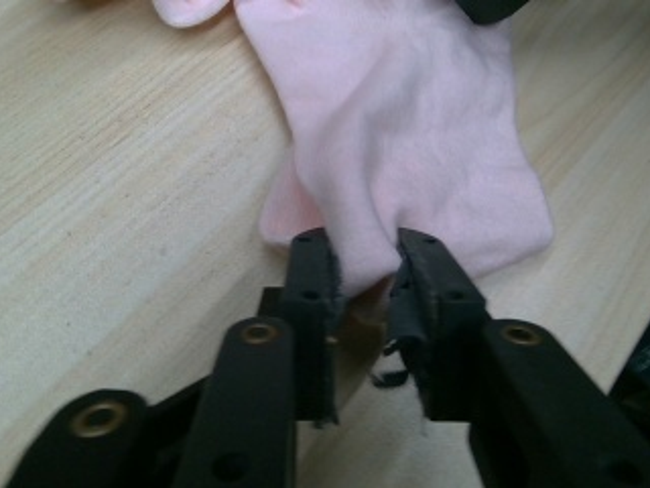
Q: In terms of distance from the camera, does the point at column 439, row 430 exceed the point at column 238, row 336? Answer in JSON.
A: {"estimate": true}
Q: How far are the point at column 405, row 236 and the point at column 358, row 33 from each other? Measure in millimetres. Answer in JSON.
A: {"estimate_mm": 62}
Q: Say the depth of the point at column 167, row 354. Measure in millimetres. Answer in JSON.
A: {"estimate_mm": 109}
Q: Give me the depth of the point at column 212, row 175. Measure in millimetres. Answer in JSON.
A: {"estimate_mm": 125}
